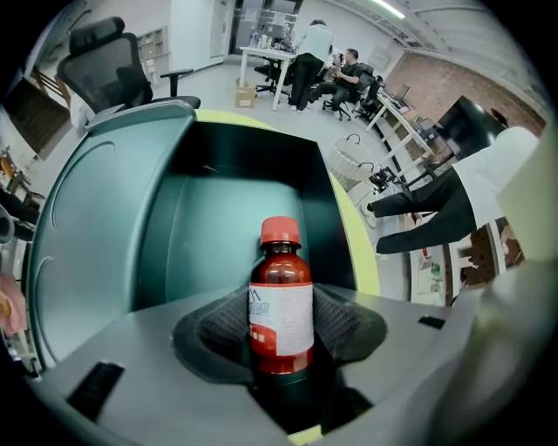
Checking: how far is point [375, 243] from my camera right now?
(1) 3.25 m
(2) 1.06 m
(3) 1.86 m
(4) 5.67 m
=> 2
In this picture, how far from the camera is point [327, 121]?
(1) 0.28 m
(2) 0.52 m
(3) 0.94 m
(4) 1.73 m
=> 4
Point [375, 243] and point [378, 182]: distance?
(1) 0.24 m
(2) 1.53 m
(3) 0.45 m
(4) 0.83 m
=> 4
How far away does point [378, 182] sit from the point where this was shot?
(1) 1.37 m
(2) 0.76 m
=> 1
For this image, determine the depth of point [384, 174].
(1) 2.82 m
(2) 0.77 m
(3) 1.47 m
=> 3
